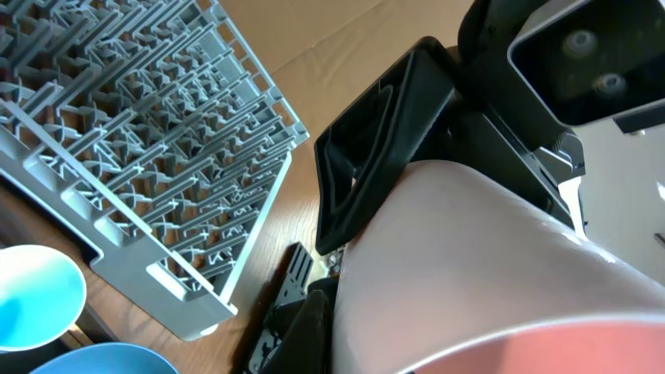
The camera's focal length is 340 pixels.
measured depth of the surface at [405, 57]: 4.8 in.
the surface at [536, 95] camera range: 5.0 in.
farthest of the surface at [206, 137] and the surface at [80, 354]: The surface at [206, 137].
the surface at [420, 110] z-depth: 4.5 in.
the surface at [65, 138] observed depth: 15.5 in.
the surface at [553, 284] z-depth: 2.0 in.
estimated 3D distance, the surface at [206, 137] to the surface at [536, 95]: 22.4 in.
